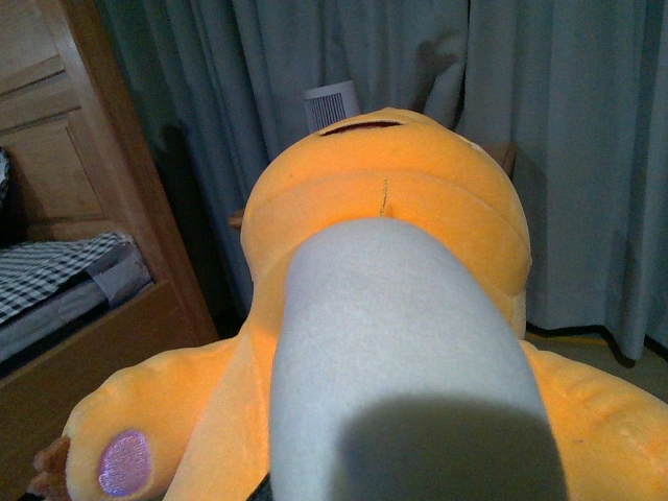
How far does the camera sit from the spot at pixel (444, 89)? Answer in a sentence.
The distance from the camera to the spot at pixel (444, 89) comes out to 86.1 cm.
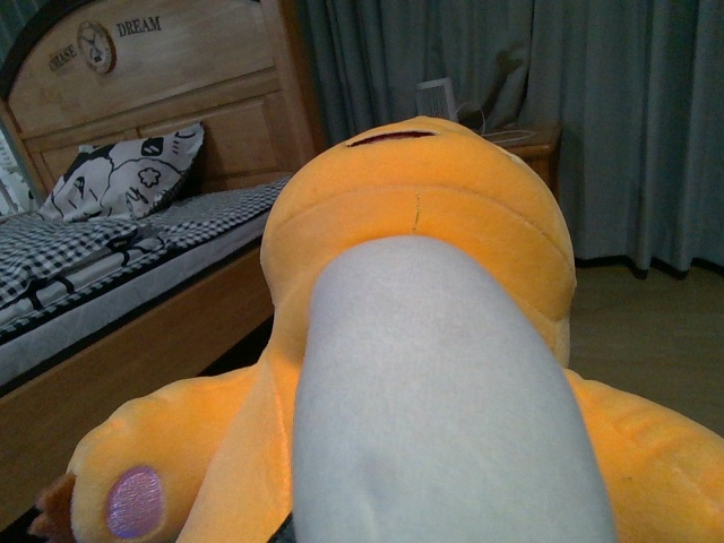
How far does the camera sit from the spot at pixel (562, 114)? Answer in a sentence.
The distance from the camera to the spot at pixel (562, 114) comes out to 165.7 cm.
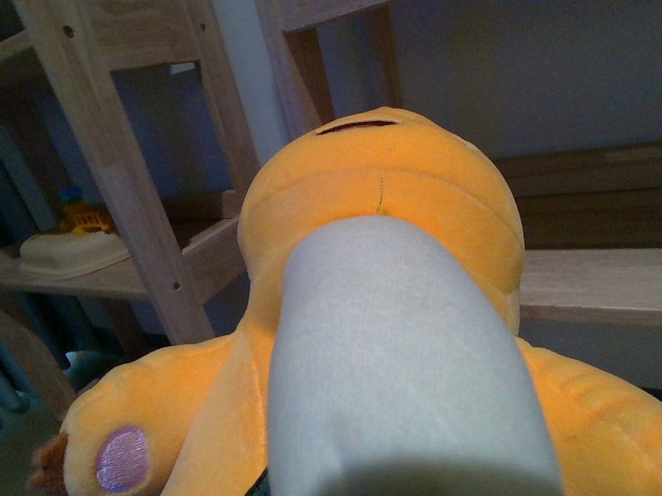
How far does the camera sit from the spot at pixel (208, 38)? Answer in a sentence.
The distance from the camera to the spot at pixel (208, 38) comes out to 51.9 cm.
